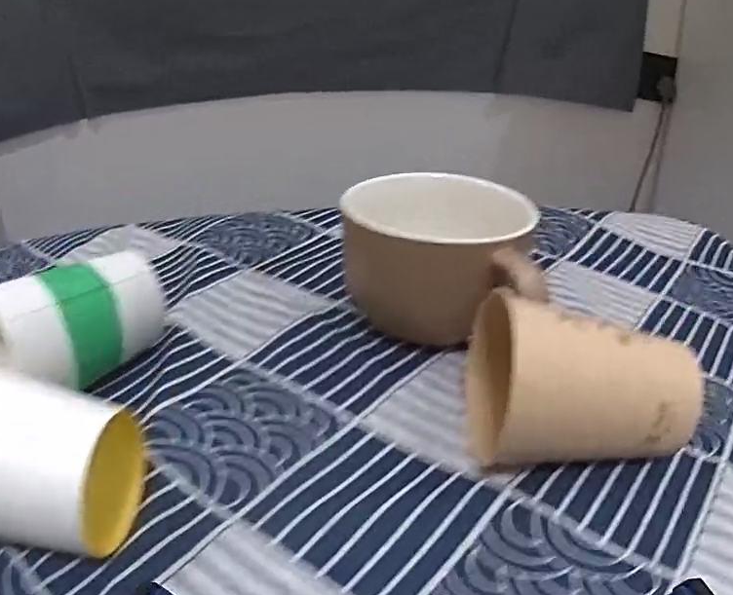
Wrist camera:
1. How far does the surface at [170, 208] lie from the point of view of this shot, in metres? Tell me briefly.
The distance from the camera to the surface at [170, 208] is 1.018m.
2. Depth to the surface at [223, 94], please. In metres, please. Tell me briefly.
The camera is separated from the surface at [223, 94] by 0.929m.
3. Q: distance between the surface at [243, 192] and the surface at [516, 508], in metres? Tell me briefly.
The segment joining the surface at [243, 192] and the surface at [516, 508] has a length of 0.881m.
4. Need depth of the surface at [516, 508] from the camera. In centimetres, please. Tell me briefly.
The surface at [516, 508] appears at a camera distance of 21.6cm.
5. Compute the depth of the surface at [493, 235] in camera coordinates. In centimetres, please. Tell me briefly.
From where the picture was taken, the surface at [493, 235] is about 32.0cm away.
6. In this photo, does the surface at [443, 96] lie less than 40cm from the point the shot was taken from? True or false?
false
